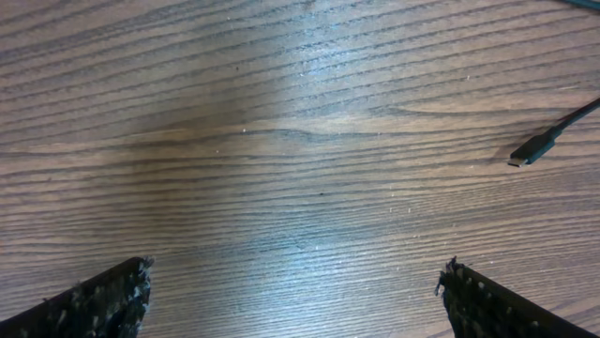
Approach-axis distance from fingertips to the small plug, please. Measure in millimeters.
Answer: 101 mm
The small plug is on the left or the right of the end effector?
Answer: right
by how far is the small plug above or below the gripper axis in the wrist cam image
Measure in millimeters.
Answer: up by 1 mm
